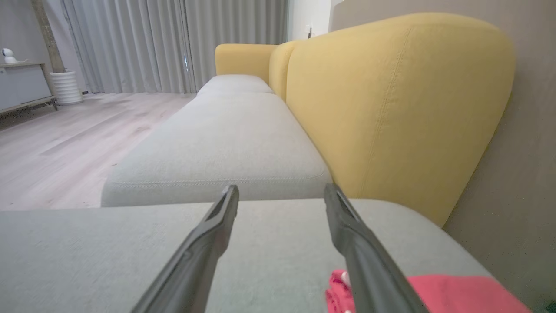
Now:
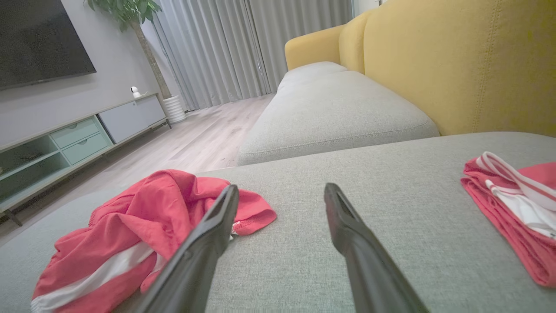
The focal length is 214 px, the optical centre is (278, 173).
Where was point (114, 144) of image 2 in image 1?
out of view
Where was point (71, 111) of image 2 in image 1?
out of view
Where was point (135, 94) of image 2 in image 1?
[8, 60]
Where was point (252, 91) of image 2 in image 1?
[174, 86]
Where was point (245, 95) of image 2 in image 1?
[165, 89]
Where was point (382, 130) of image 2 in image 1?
[279, 177]
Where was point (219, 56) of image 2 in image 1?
[138, 38]
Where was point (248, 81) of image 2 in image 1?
[170, 73]
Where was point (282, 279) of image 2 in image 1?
out of view
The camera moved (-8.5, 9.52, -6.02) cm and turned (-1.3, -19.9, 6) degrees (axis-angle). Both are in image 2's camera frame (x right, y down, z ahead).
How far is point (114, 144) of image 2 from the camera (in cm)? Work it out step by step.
In image 1: out of view, so can't triangulate
Depth: about 208.2 cm
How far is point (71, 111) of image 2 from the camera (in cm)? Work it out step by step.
In image 1: out of view, so can't triangulate
Depth: about 202.9 cm
